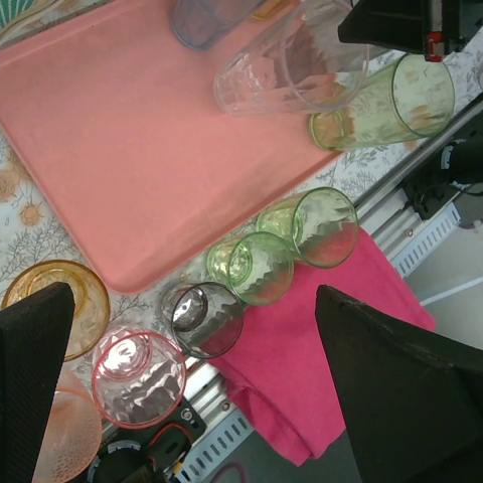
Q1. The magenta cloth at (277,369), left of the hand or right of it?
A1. right

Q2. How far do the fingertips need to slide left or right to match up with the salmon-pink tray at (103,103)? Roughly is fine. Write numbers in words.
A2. left by four inches

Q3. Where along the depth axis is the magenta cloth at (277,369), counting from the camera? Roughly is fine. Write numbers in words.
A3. seventeen inches

